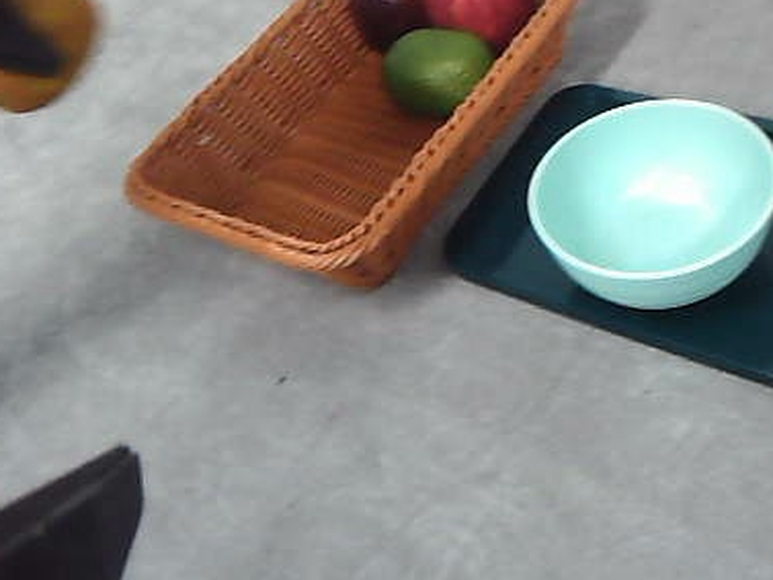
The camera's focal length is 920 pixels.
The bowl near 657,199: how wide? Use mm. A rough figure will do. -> 119 mm
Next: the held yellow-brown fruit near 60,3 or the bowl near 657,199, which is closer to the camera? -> the held yellow-brown fruit
